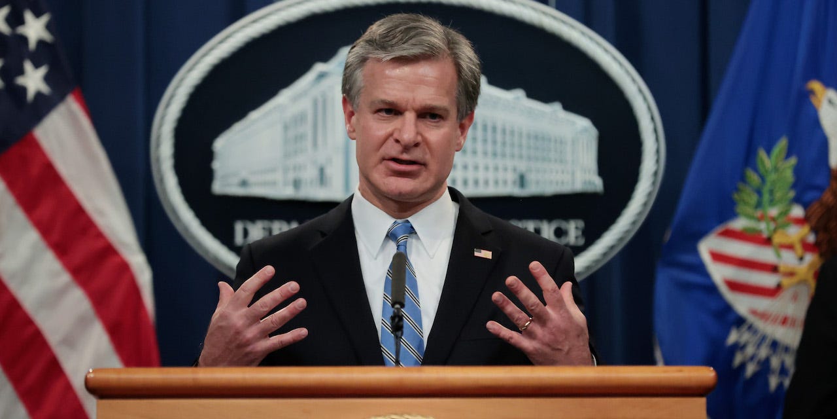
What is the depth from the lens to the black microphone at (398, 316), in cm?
417.5
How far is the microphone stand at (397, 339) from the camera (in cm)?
416.4
